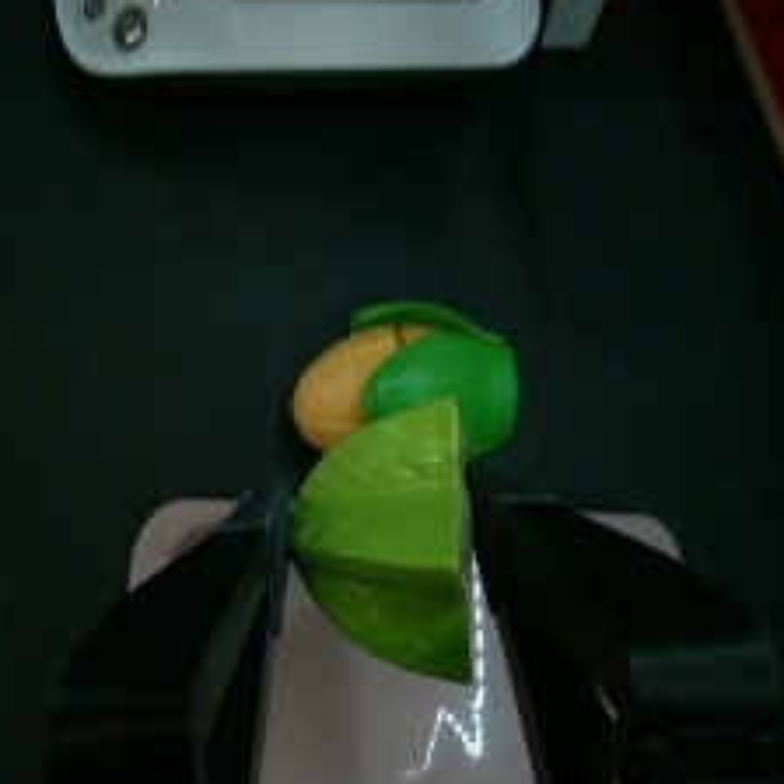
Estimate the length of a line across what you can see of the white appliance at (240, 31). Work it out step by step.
Physical size ~ 16.3 cm
Endpoints: (61, 31), (537, 31)
Size in pixels = 537 - 61 = 476 px
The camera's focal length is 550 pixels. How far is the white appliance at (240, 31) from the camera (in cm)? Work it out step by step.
Depth = focal length * physical size / size in pixels = 550 * 16.3 / 476 = 18.8 cm
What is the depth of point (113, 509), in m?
0.191
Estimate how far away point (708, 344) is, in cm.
23.7
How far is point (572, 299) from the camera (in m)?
0.229
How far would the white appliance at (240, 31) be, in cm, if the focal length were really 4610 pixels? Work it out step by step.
Depth = focal length * physical size / size in pixels = 4610 * 16.3 / 476 = 157.9 cm
